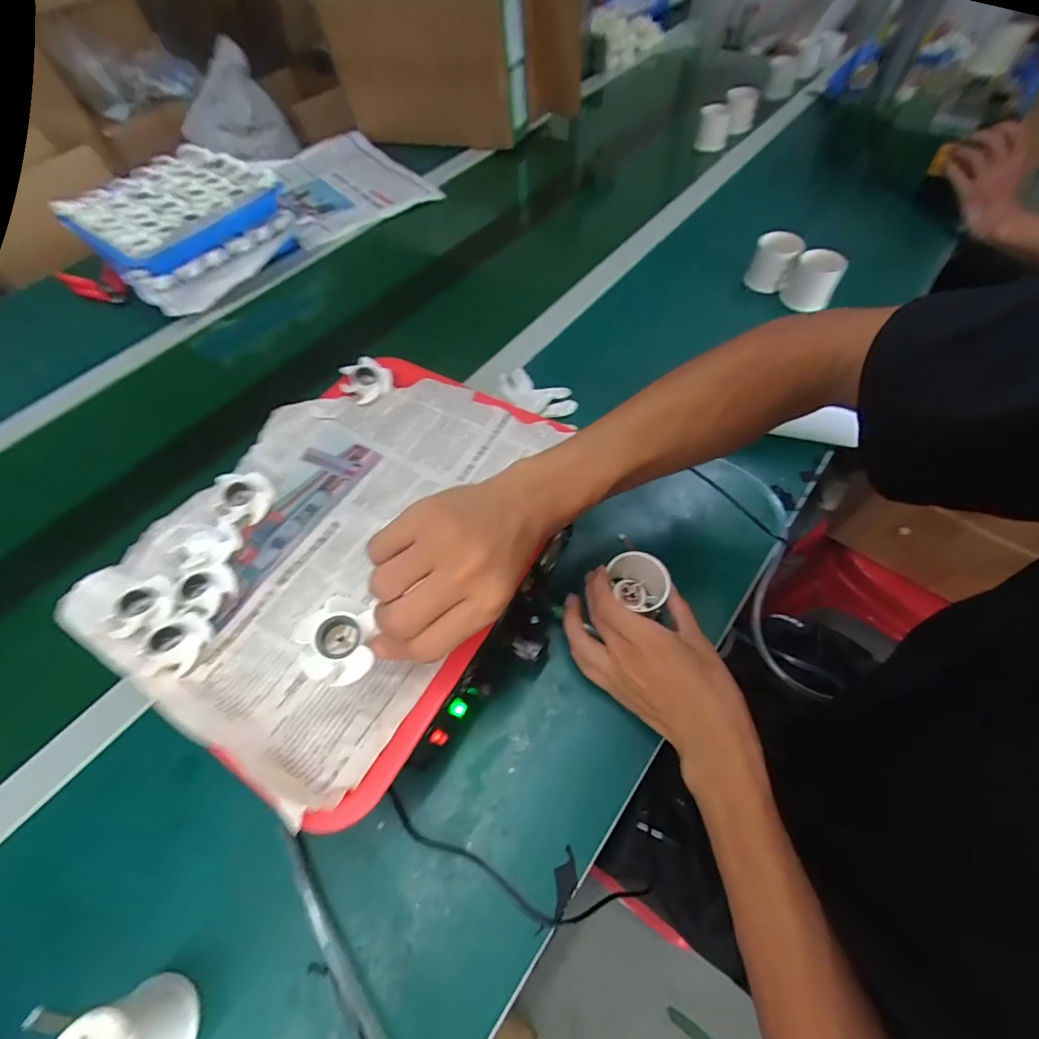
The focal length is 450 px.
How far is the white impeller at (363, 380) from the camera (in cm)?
43.5
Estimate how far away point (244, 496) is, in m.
0.364
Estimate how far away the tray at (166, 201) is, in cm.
72.2
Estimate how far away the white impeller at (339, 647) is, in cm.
24.1
